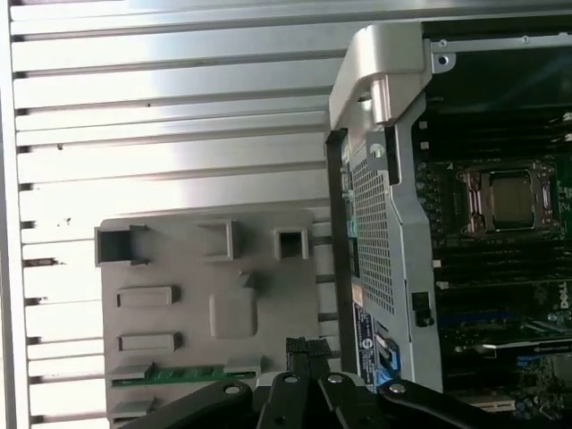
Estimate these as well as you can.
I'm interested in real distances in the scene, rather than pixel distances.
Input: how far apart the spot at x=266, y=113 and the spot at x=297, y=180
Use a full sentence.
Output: The distance of the spot at x=266, y=113 from the spot at x=297, y=180 is about 0.079 m.
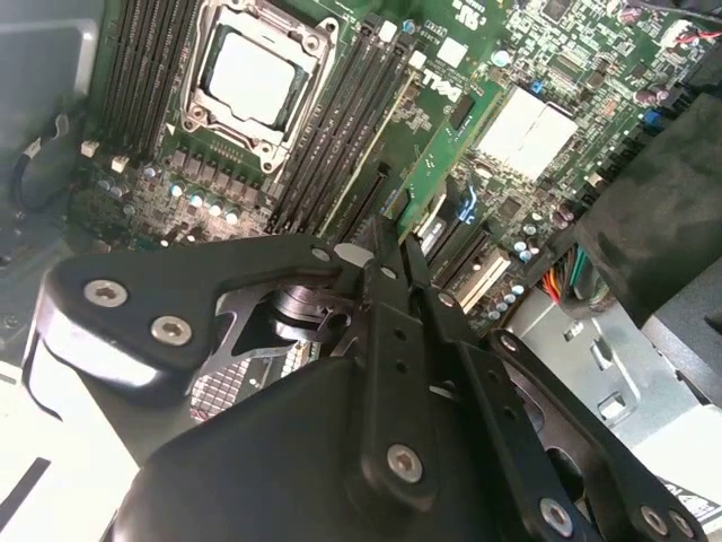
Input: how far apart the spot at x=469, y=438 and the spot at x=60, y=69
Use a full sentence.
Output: The distance of the spot at x=469, y=438 from the spot at x=60, y=69 is about 0.292 m.
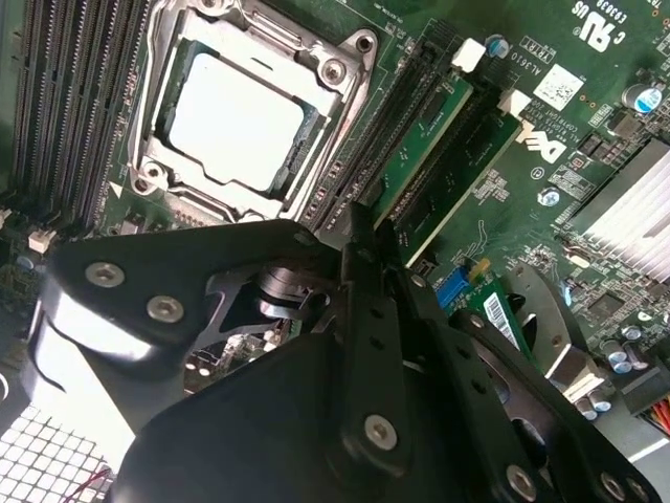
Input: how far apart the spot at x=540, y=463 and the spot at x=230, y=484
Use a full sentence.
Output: The distance of the spot at x=540, y=463 from the spot at x=230, y=484 is about 0.072 m.
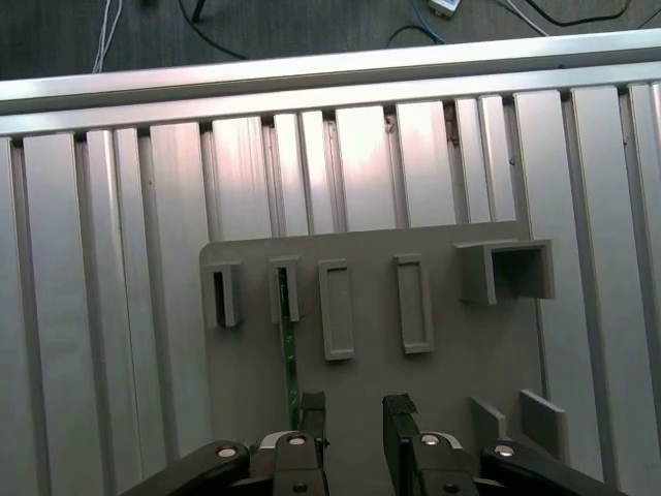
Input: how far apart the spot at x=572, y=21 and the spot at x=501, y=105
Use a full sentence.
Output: The distance of the spot at x=572, y=21 from the spot at x=501, y=105 is about 1.206 m.
